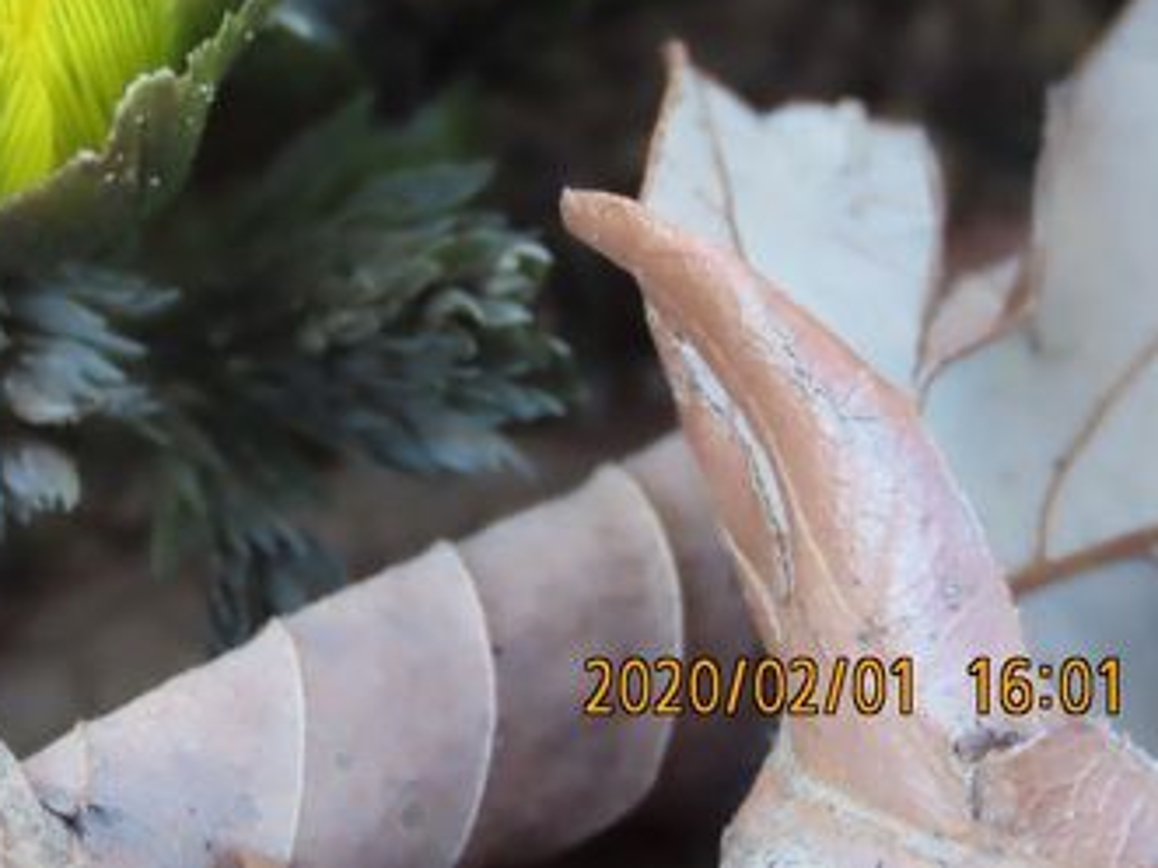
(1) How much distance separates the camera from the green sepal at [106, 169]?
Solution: 6.4 in
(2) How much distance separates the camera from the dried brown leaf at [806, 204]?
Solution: 7.0 in
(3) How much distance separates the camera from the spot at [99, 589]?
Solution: 7.7 in
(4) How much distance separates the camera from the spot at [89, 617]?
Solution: 7.7 in
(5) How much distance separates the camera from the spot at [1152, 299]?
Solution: 7.1 in
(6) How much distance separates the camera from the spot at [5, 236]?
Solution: 6.6 in
